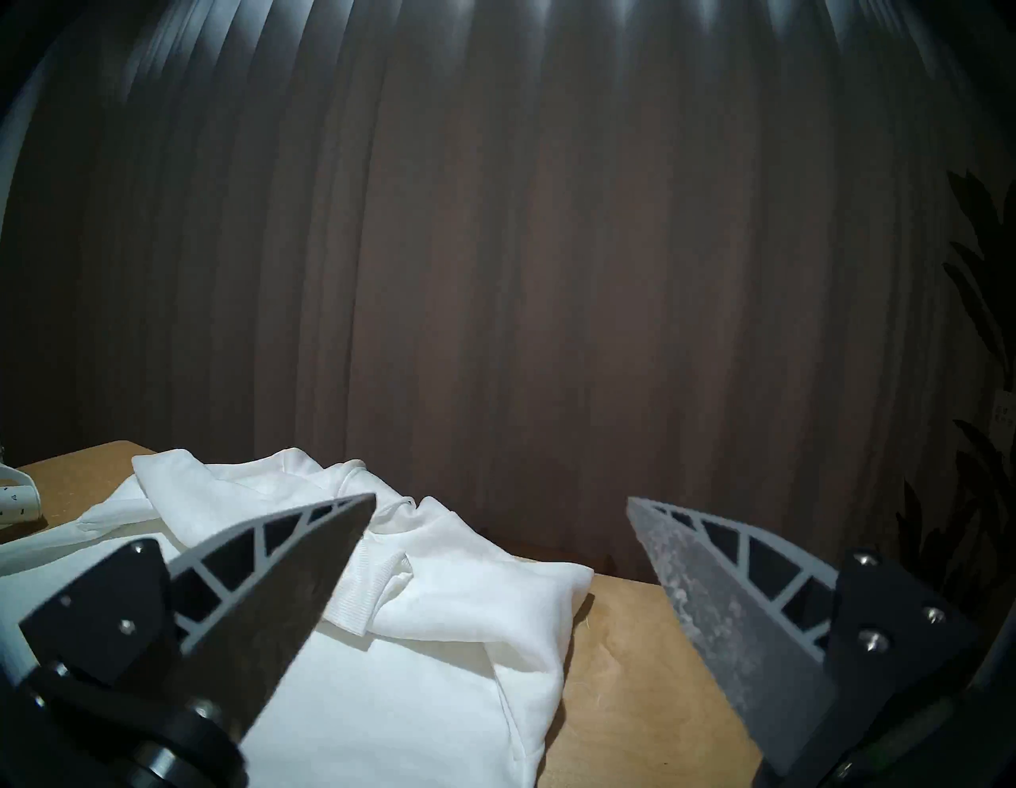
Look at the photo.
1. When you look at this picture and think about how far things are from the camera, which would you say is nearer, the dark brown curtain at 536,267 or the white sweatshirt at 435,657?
Checking the dark brown curtain at 536,267 against the white sweatshirt at 435,657, the one with less depth is the white sweatshirt.
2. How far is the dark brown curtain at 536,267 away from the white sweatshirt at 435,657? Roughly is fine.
Taking depth into account, the dark brown curtain at 536,267 and the white sweatshirt at 435,657 are 34 inches apart.
